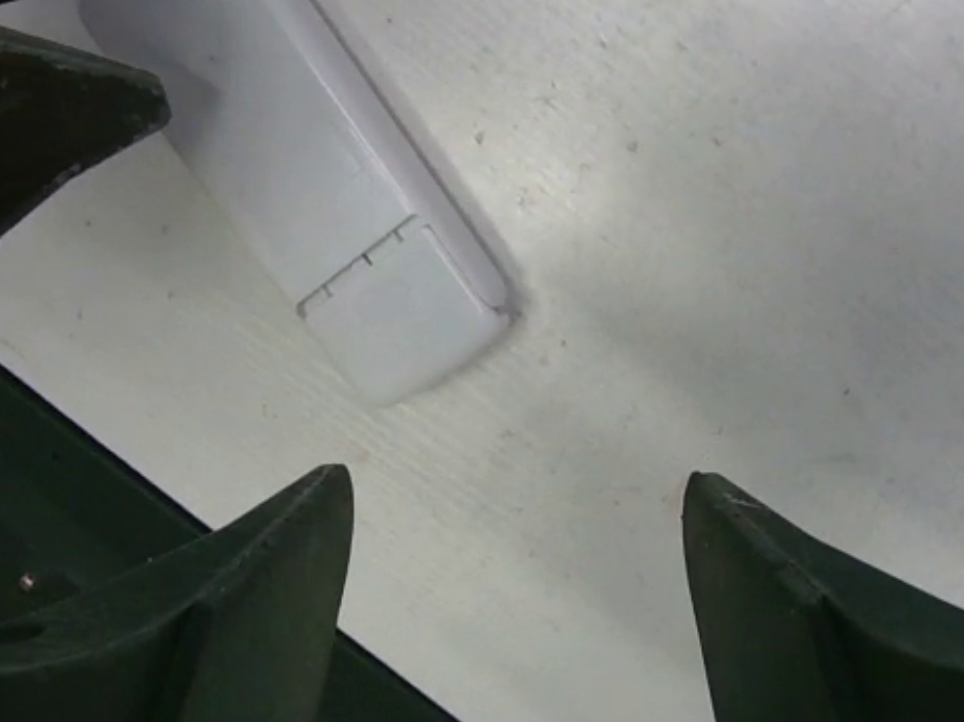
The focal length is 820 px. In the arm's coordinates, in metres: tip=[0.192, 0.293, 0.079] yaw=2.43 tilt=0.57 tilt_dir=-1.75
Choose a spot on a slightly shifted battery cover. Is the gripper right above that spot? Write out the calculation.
Slightly shifted battery cover: pixel (282, 130)
Spot straight below the gripper: (610, 344)
Error right in the picture ≈ -0.082 m
Error up in the picture ≈ 0.054 m
Picture right, in the arm's axes = (cos(yaw), sin(yaw)) = (cos(2.43), sin(2.43)) = (-0.757, 0.653)
Picture up, in the arm's axes = (-sin(yaw), cos(yaw)) = (-0.653, -0.757)
Move = error right · picture right + error up · picture up = -0.082 · (-0.757, 0.653) + 0.054 · (-0.653, -0.757) = (0.027, -0.094) m
Target = tip + move = (0.192, 0.293) + (0.027, -0.094) = (0.219, 0.199) m
Distance to move = √(0.027² + (-0.094)²) = 0.098 m
Lined up (within 0.02 m)? 0.098 ≥ 0.02, so no
